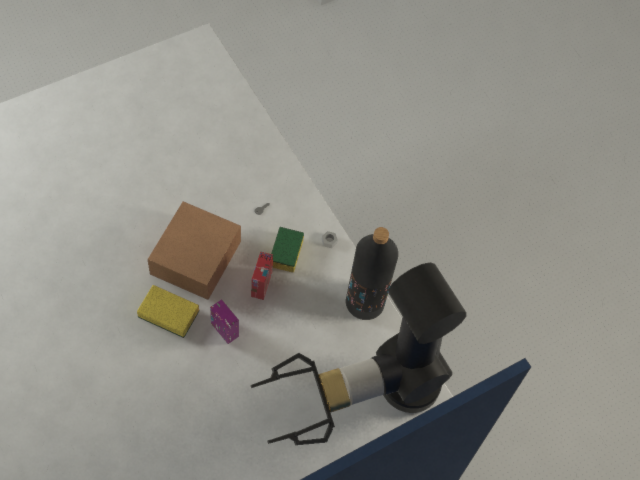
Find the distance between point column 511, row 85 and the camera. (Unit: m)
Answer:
3.49 meters
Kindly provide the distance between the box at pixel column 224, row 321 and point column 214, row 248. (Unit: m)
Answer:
0.18 meters
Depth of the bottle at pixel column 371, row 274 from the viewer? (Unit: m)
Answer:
2.09 meters
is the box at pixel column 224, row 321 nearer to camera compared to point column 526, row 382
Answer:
yes
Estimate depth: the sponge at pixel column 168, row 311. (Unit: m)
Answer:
2.23 meters
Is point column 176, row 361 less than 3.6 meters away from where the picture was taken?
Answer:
yes
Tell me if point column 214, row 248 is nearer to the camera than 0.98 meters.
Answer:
no
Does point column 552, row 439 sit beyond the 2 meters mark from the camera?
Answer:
yes
